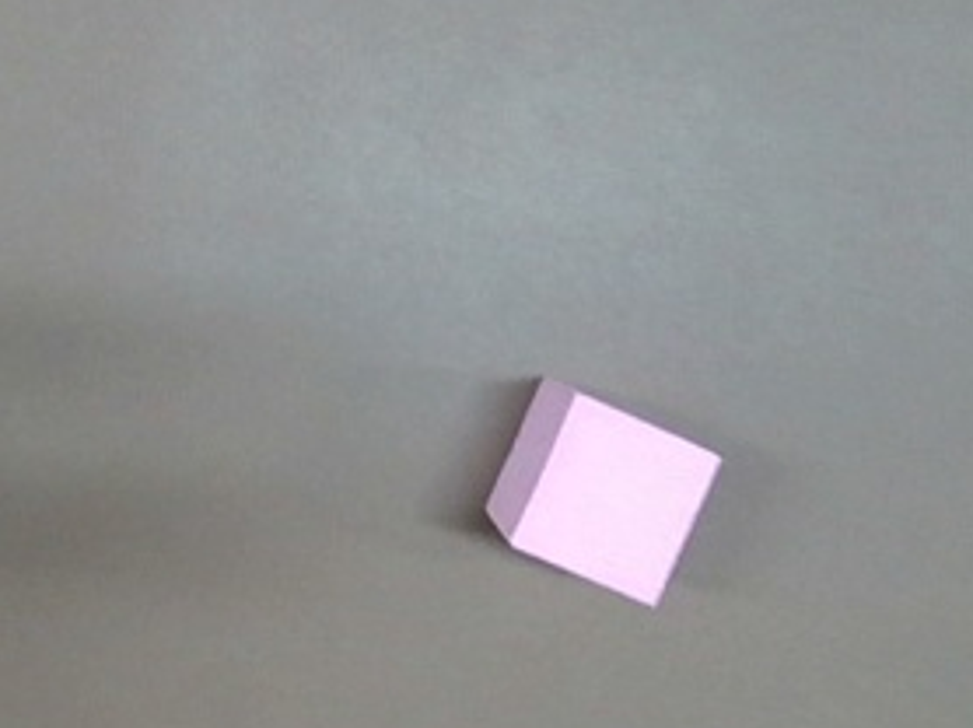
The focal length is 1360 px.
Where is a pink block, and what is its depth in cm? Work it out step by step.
Location: (596, 498)
Edges: (566, 567), (633, 417)
Apparent span = √((633 − 566)² + (567 − 417)²) = 164 px
True span ≈ 6.0 cm
Depth = focal length × true span ÷ apparent span = 1360 × 6.0 ÷ 164 = 49.8 cm
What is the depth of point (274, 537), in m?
0.543
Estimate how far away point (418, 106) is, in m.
0.531
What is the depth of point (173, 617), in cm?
54.5
